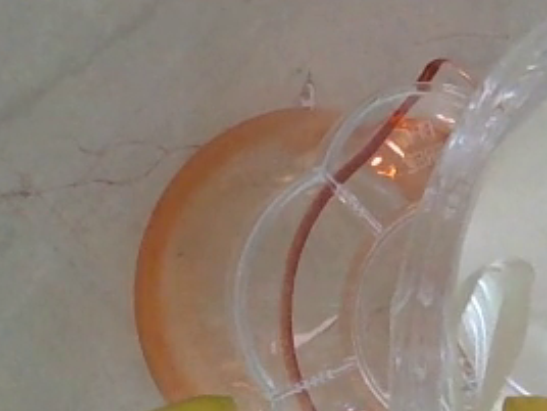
Quick one: depth of the marble-patterned table at (29, 11)? Measure in mm. Number only. 229
Straight-line distance, pixel (137, 142) to the orange vessel at (182, 279)? Measure in mm. Number only. 42
Tell me the distance between the camera and the orange vessel at (182, 279). Measure in mm. Number only. 239
distance pixel (294, 150) and the marble-patterned table at (29, 11)
Measure in mm. Number only. 86
In the actual world, pixel (23, 21) is how far from pixel (372, 127)? Measure in mm. Number only. 109
How far is pixel (103, 322) from pixel (503, 1)? Measure in mm. Number only. 175
Is pixel (23, 21) at less than 100 millimetres from the camera? No.
